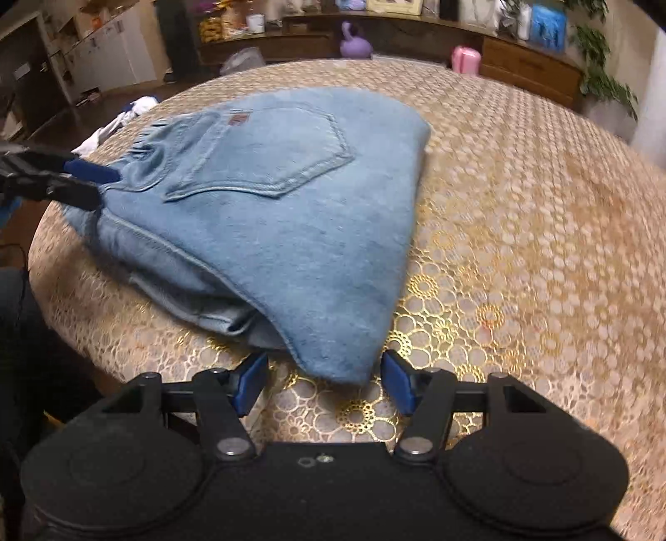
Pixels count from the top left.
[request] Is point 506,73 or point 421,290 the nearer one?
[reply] point 421,290
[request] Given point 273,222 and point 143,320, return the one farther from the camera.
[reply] point 143,320
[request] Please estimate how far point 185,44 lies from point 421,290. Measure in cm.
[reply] 267.4
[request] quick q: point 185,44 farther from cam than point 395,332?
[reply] Yes
